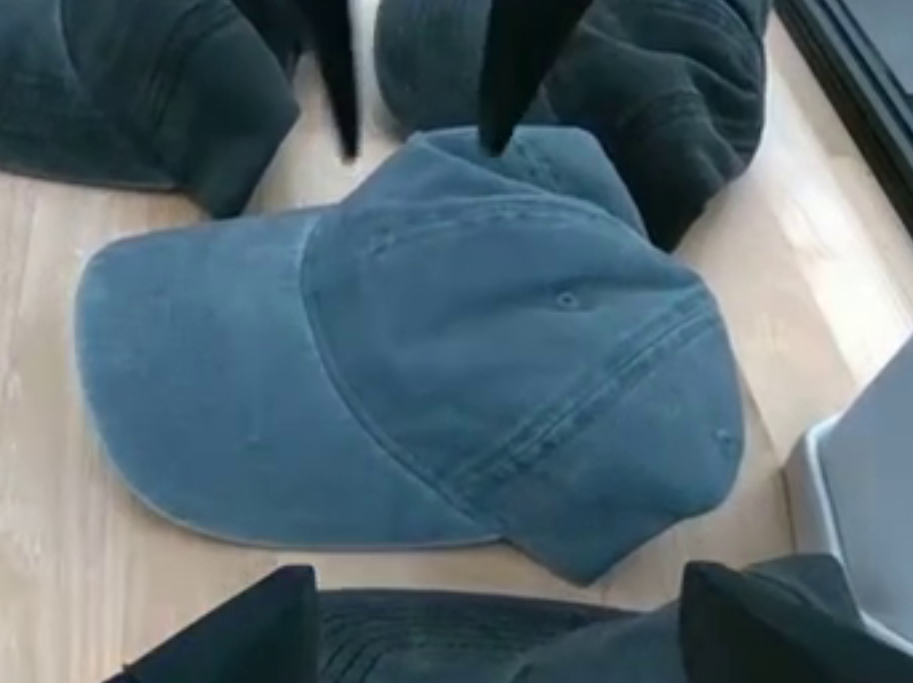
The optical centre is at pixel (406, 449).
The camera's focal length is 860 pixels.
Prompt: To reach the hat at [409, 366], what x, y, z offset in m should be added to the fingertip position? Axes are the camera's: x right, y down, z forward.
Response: (-0.011, -0.044, 0.147)

